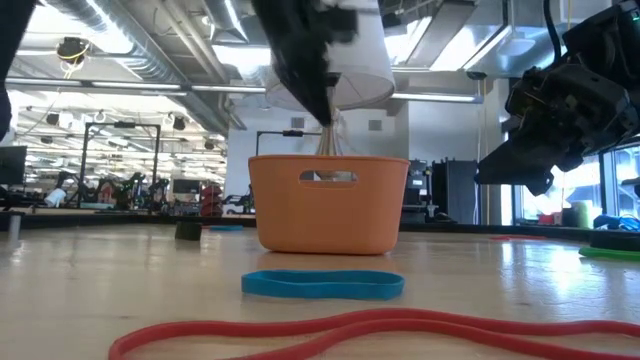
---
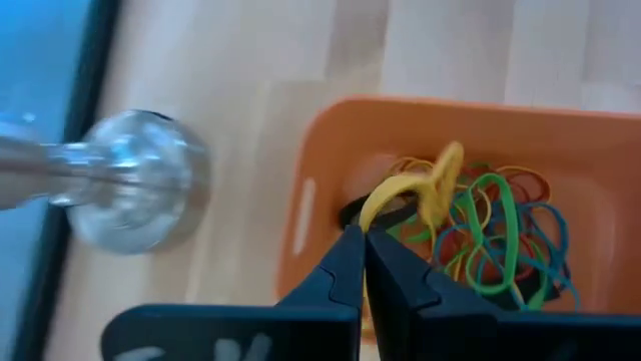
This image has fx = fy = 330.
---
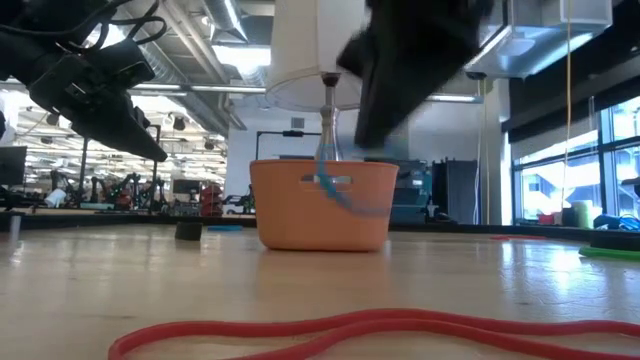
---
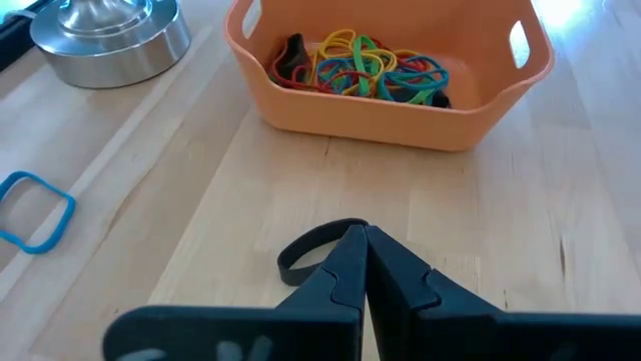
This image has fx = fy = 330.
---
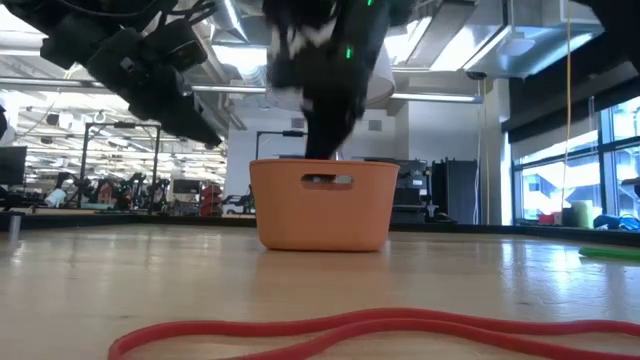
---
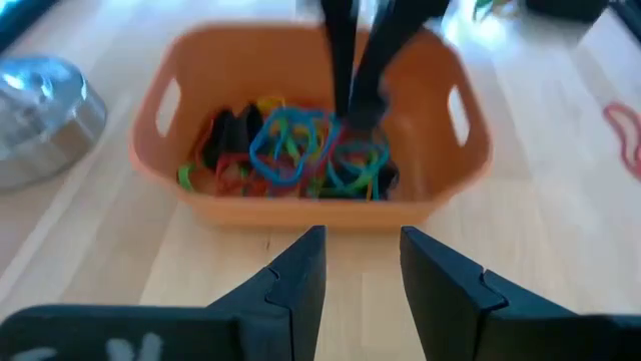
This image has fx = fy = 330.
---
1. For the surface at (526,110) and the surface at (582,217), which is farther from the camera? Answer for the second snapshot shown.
the surface at (582,217)
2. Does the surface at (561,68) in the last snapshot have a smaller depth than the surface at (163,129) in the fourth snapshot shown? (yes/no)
no
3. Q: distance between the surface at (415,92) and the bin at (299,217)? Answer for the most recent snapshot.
around 15.5 cm
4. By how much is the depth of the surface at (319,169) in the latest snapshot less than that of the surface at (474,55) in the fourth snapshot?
6.4 cm
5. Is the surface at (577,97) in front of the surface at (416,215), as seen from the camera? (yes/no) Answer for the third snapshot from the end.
no
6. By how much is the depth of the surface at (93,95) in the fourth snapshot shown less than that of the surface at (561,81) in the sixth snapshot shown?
5.7 cm
